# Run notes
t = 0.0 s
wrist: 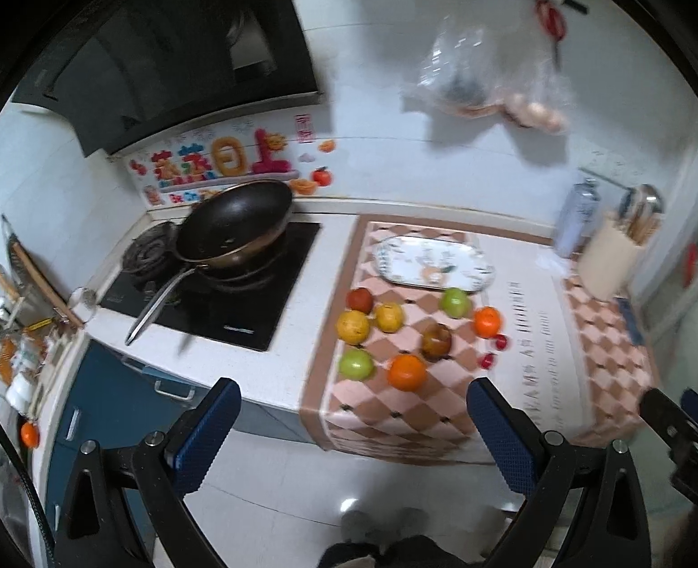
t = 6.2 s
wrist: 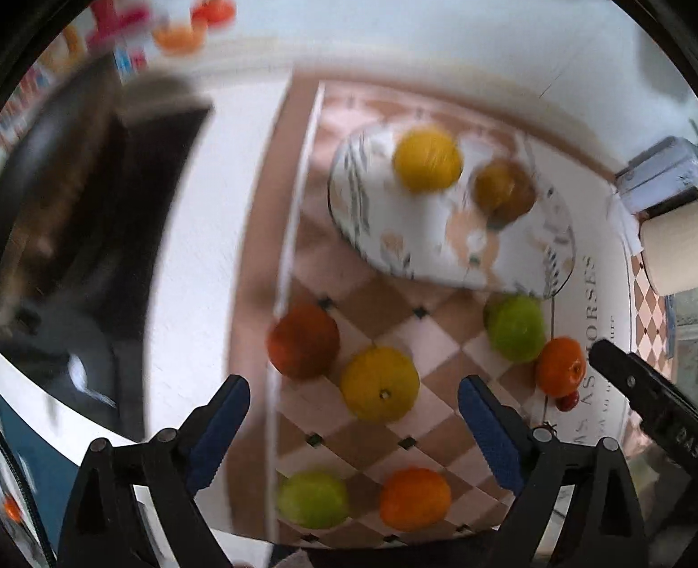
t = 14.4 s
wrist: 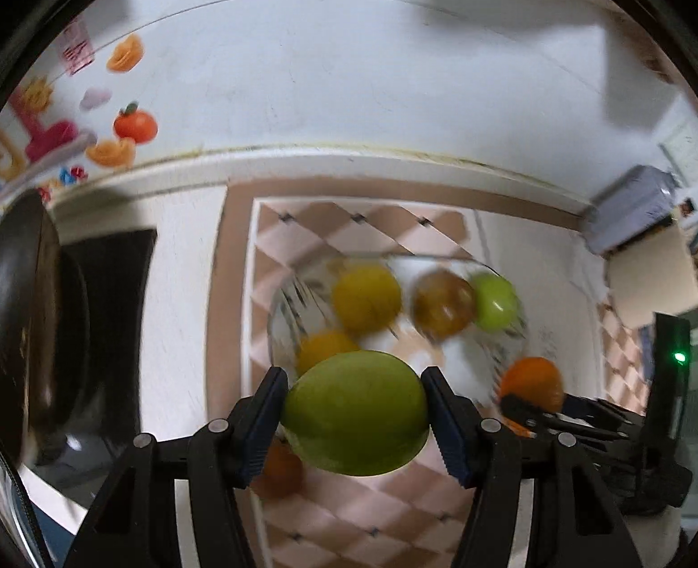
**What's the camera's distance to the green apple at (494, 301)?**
About 9.7 in

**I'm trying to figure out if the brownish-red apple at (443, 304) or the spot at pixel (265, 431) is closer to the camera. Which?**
The spot at pixel (265, 431)

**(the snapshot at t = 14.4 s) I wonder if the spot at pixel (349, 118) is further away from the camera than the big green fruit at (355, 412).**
Yes

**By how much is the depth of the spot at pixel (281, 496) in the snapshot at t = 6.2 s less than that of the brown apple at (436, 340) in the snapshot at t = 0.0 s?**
10.9 in

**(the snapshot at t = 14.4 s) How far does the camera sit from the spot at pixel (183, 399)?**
About 9.2 in

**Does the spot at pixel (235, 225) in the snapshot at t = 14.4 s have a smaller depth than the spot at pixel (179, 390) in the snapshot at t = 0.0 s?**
Yes

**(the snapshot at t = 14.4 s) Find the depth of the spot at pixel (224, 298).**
About 10.7 in

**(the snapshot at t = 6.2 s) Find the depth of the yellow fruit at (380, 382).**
About 6.9 in

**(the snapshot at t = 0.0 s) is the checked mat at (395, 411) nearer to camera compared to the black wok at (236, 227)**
Yes

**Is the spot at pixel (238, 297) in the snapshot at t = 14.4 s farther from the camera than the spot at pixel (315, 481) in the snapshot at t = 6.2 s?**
Yes

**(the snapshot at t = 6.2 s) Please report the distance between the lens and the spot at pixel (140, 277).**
About 8.6 in

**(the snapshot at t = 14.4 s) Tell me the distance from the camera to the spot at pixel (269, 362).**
About 10.2 in

